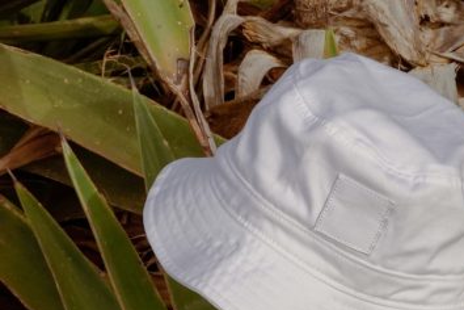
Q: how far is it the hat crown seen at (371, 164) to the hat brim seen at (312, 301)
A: approximately 4.5 inches
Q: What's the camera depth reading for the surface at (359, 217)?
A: approximately 45.4 inches
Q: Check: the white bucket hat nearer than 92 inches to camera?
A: yes
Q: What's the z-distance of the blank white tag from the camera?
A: approximately 45.4 inches
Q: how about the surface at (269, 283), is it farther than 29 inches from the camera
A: yes
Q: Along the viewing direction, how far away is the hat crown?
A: approximately 45.2 inches
